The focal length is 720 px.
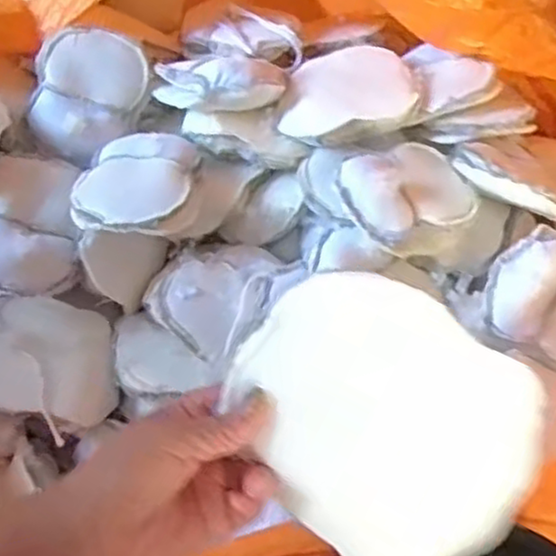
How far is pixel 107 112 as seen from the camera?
902 millimetres

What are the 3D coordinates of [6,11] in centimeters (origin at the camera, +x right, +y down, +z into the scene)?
(-37.4, -36.7, 98.2)

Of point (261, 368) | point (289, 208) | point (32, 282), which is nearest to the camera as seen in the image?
point (261, 368)

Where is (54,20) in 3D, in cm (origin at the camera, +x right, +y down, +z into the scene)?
(-29.6, -34.1, 94.5)

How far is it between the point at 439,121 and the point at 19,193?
51.3 centimetres

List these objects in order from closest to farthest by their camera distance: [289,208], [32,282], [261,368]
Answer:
[261,368]
[32,282]
[289,208]

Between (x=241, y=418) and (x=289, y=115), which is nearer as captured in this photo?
(x=241, y=418)

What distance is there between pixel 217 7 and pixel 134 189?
35.9 cm

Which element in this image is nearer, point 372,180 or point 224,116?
point 372,180

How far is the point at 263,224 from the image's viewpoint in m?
0.90

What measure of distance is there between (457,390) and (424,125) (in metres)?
0.58

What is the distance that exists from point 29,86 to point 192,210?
30.2 centimetres

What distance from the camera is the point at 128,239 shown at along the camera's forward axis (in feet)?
2.84

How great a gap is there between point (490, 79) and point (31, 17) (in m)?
0.63

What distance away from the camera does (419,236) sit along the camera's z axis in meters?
0.83

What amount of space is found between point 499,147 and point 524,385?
58.6cm

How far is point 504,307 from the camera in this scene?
82.2cm

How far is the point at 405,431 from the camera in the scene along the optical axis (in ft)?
1.31

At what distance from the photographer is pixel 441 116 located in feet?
2.90

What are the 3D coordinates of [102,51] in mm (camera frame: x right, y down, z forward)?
(-227, -293, 925)

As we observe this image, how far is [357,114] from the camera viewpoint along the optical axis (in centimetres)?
87.2

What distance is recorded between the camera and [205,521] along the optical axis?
0.41 meters

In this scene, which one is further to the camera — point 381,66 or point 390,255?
point 381,66
